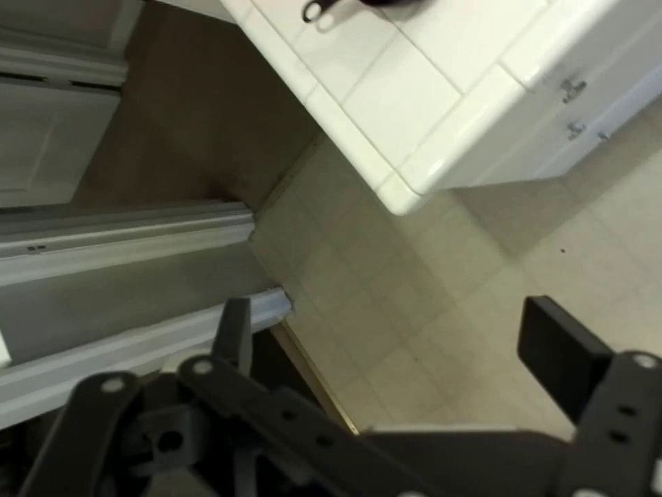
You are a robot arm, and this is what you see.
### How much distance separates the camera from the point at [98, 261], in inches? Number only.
61.1

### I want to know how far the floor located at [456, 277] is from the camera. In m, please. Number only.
1.649

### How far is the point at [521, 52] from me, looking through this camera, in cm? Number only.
52.2

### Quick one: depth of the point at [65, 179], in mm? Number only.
2638

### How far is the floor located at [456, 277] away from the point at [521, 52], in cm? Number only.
118.1

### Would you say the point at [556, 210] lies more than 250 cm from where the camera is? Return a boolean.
False

